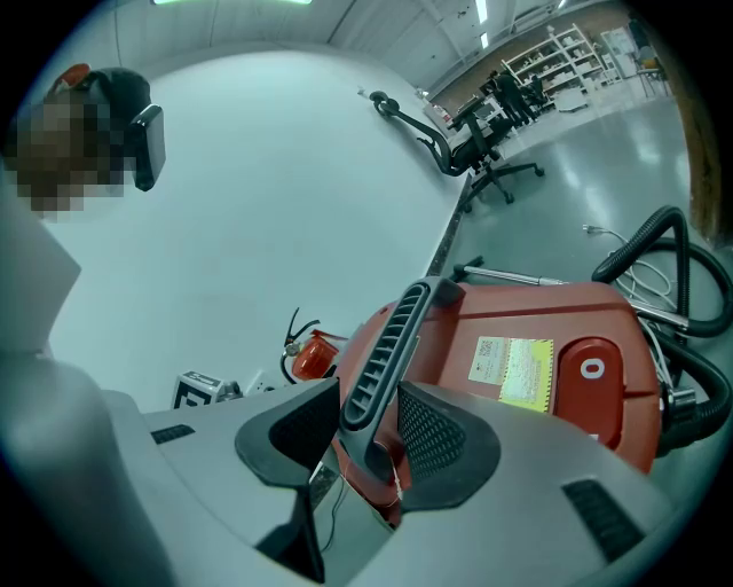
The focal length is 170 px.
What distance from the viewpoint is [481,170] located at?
1.10m

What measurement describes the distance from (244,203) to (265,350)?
483mm

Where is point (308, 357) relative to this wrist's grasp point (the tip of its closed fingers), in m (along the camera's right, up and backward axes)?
(-0.147, -0.108, -0.307)

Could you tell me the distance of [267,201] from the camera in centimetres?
50.7

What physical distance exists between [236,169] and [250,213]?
206 mm

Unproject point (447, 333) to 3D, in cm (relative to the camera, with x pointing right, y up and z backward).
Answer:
(6.0, -2.9, -12.2)

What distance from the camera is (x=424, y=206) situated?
98.3cm

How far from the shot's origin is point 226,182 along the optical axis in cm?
42.9

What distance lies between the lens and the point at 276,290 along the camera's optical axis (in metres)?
0.50

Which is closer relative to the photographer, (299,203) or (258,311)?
(258,311)

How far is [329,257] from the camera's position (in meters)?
0.61

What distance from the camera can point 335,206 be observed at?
0.65m

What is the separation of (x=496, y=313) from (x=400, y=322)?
0.07 meters

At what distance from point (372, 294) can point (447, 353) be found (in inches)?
22.95

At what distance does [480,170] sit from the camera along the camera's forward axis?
111.9 cm

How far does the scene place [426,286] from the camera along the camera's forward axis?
11.3 cm

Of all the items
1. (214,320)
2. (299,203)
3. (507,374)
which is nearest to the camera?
(507,374)

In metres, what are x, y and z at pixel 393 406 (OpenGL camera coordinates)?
(0.019, -0.087, -0.120)

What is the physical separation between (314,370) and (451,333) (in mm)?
399

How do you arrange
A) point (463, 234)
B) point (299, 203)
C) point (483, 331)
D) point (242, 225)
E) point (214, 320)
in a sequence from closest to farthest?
point (483, 331) < point (214, 320) < point (242, 225) < point (299, 203) < point (463, 234)

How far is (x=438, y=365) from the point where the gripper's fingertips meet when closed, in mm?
56

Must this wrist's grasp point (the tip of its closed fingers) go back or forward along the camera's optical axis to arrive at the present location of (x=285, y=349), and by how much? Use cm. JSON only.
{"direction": "forward", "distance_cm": 30.8}

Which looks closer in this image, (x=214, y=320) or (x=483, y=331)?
(x=483, y=331)

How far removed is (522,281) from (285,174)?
92.2 cm

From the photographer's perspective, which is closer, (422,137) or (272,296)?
(272,296)

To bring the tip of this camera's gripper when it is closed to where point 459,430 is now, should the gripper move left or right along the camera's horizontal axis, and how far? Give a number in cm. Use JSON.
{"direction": "right", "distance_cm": 4.3}

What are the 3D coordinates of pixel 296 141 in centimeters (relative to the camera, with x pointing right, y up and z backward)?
(-32.1, 67.6, -58.0)
